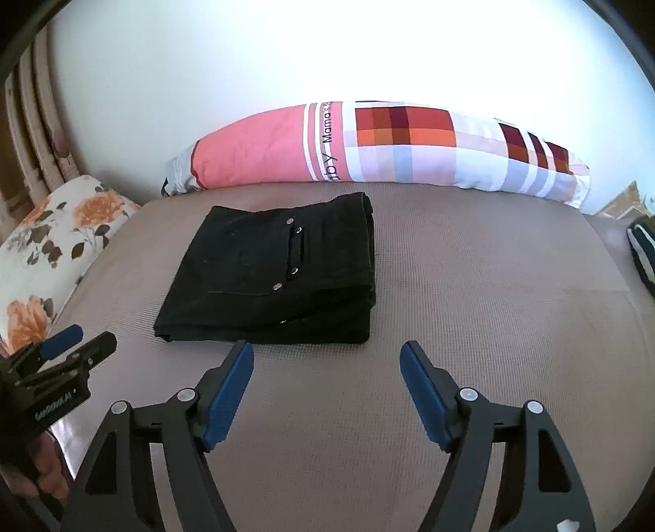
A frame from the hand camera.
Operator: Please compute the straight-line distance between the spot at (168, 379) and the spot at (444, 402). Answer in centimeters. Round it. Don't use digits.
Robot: twenty-eight centimetres
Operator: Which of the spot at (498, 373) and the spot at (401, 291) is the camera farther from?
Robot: the spot at (401, 291)
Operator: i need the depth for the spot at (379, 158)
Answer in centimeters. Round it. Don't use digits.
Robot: thirty-nine centimetres
